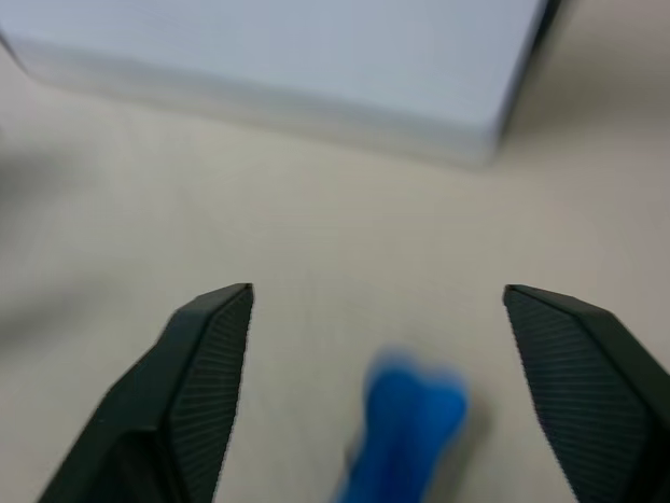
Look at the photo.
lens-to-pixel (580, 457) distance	7 centimeters
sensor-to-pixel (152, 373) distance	6 centimeters
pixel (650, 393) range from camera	6 centimeters
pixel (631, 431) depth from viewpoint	6 centimeters
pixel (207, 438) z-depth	7 centimeters
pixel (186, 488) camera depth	6 centimeters
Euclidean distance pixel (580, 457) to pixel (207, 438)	6 centimeters
